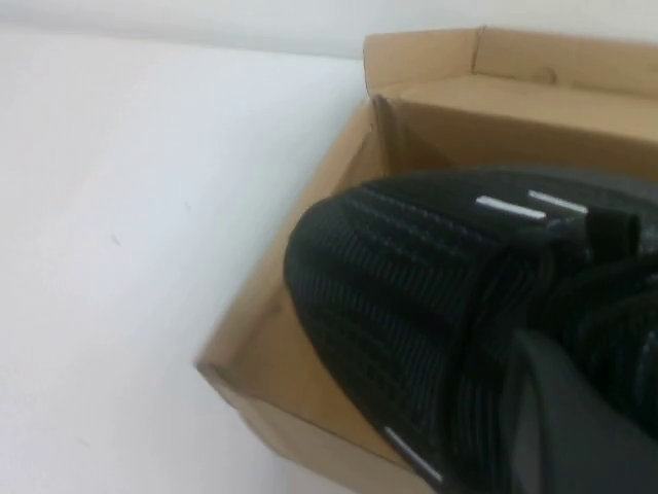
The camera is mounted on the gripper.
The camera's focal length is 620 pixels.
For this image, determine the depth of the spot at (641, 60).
Estimated at 48.6 centimeters.
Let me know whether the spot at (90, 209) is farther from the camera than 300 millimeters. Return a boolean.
True
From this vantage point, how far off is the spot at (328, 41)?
It's about 65.7 centimeters away.
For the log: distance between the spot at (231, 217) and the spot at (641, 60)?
It comes to 36.1 centimeters.
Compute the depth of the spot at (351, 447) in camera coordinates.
Estimated at 29.0 centimeters.
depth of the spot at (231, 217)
56.7 centimeters.
